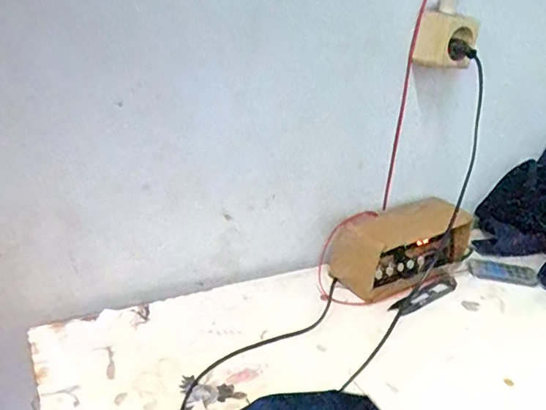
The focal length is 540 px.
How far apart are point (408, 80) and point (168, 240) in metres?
0.35

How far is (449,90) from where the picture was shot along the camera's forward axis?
0.72 metres

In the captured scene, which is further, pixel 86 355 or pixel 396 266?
pixel 396 266

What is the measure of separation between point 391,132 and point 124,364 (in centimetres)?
42.1

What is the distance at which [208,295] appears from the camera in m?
0.64

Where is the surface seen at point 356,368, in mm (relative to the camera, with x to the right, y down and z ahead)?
(85, 165, 546)

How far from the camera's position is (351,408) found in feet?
1.43

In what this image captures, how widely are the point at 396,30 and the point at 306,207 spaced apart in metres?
0.24

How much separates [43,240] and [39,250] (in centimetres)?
1.4

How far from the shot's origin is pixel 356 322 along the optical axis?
60.6cm

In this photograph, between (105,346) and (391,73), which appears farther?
(391,73)

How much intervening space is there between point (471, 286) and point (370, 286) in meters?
0.14

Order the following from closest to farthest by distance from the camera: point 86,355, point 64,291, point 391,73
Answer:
point 86,355
point 64,291
point 391,73

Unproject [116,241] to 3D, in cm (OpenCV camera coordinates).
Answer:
(-16.8, 4.0, 58.1)

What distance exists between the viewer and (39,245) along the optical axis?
55.0 cm

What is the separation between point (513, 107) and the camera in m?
0.78

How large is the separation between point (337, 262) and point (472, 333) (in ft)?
0.57

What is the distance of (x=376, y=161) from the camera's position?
2.306 feet

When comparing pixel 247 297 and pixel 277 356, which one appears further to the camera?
pixel 247 297

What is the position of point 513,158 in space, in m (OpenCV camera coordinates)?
(0.364, -0.070, 0.820)

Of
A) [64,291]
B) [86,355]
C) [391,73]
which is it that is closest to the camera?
[86,355]

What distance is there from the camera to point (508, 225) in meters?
0.79

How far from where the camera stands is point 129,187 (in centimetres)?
55.8
